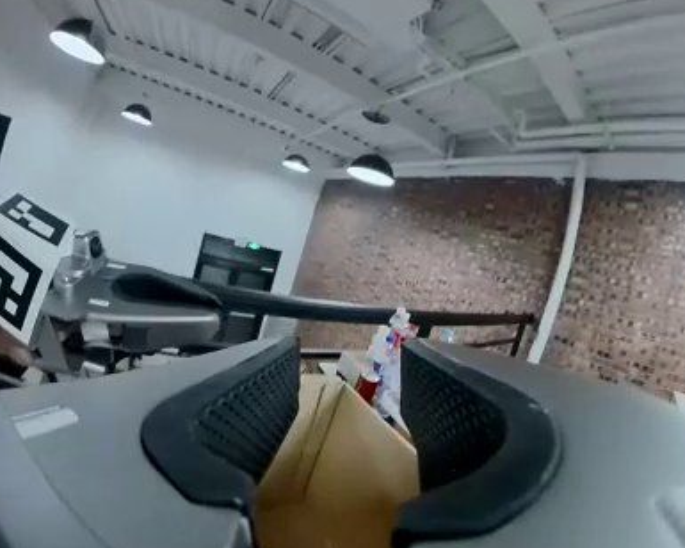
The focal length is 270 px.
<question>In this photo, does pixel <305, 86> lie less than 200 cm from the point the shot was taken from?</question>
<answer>no</answer>
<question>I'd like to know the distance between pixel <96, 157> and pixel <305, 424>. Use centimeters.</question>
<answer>Around 649.5 cm, point to point.</answer>
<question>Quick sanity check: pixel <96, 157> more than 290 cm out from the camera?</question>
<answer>yes</answer>
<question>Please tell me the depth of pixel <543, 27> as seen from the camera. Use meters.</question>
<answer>The camera is 0.996 m from pixel <543, 27>.</answer>
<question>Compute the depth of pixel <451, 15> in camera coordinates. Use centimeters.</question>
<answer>125.2 cm from the camera.</answer>
